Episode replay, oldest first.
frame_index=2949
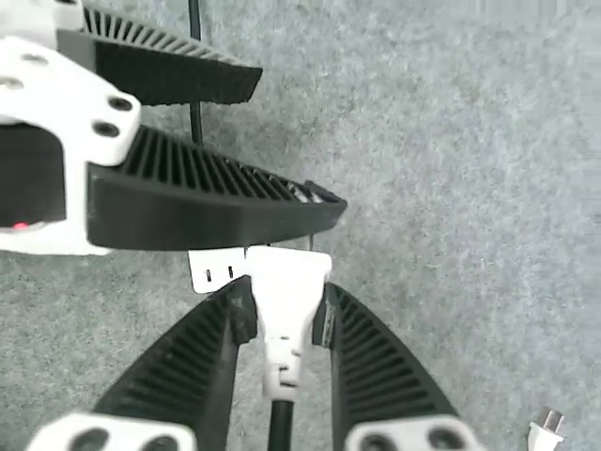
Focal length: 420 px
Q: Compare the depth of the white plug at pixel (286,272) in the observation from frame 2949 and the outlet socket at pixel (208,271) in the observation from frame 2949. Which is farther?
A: the outlet socket
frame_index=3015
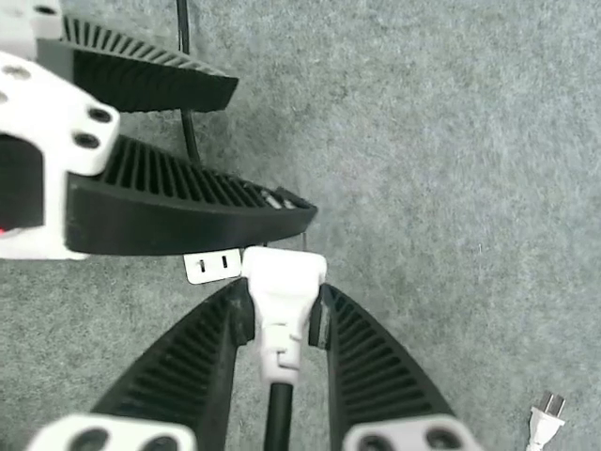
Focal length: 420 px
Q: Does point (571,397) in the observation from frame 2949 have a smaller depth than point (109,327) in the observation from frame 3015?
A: no
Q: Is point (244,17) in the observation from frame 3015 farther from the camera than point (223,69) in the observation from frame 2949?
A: yes
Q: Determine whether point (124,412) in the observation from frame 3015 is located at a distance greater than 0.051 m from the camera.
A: yes
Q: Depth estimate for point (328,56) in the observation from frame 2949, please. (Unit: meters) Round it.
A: about 0.26 m
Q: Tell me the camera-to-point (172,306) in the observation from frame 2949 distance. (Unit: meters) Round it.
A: about 0.25 m
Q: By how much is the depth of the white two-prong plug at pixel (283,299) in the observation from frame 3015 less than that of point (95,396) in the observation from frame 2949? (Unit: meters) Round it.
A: 0.12 m
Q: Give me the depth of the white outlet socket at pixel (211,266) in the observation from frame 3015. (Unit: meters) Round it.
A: about 0.25 m
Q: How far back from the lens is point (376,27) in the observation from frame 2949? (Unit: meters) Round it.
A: about 0.27 m
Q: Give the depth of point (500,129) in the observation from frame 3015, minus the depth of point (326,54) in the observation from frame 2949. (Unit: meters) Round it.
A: 0.04 m
